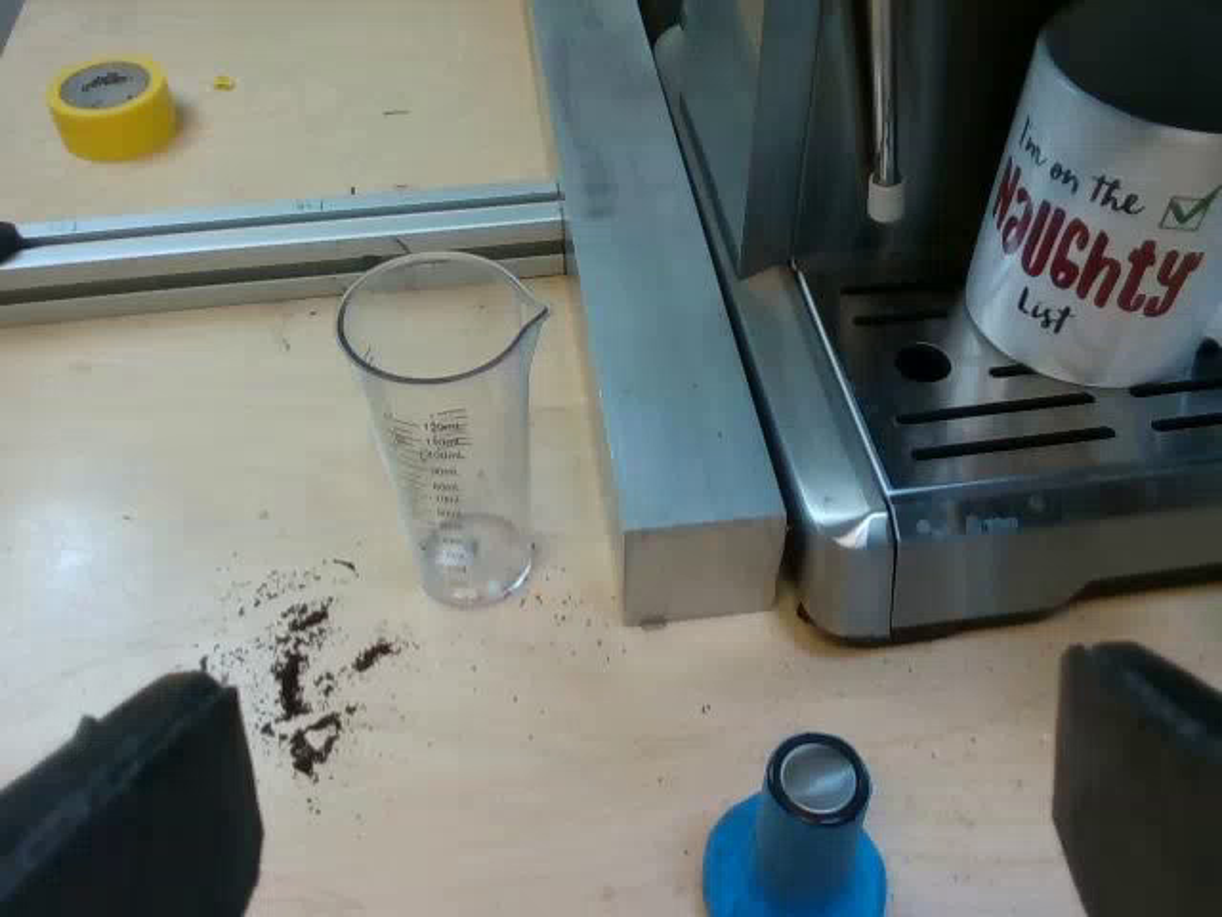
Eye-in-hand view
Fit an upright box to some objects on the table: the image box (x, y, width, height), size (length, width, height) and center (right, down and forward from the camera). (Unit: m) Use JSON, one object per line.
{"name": "clear plastic measuring cup", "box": [338, 252, 212, 354], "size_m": [0.053, 0.050, 0.112], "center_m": [-0.046, -0.003, 0.363]}

